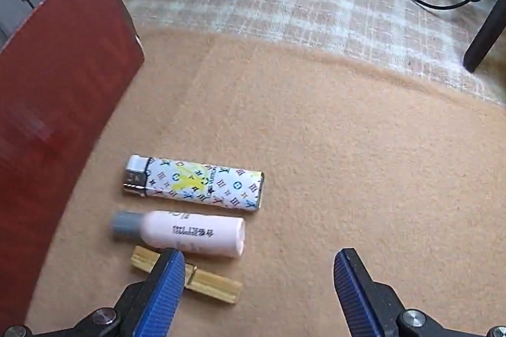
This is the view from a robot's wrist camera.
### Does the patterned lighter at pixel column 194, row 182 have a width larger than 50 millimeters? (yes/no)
no

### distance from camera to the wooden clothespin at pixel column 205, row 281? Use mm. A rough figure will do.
around 150 millimeters

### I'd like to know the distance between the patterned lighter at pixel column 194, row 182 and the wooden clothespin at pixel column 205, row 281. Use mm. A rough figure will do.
around 54 millimeters

